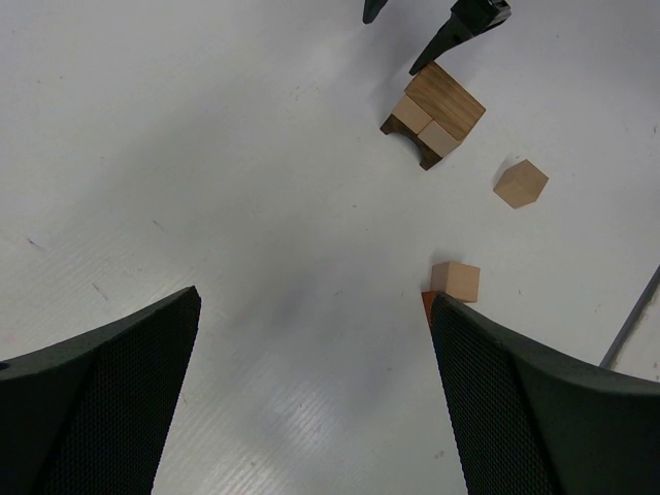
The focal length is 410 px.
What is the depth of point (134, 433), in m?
0.103
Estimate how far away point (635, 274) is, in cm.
41.8
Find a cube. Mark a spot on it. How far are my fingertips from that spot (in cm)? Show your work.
Where the fingertips would meet: pixel (312, 298), depth ≈ 14.9 cm
Cube: pixel (521, 185), depth ≈ 36.5 cm
Ahead = object depth − fingertip depth = 36.5 − 14.9 = 21.6 cm
Right of the fingertips ≈ 18.1 cm
Down from the fingertips ≈ -7.7 cm
Straight-line distance = √(ahead² + right² + down²) = √(21.6² + 18.1² + (-7.7)²) = 29.2 cm
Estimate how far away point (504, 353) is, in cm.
8.8
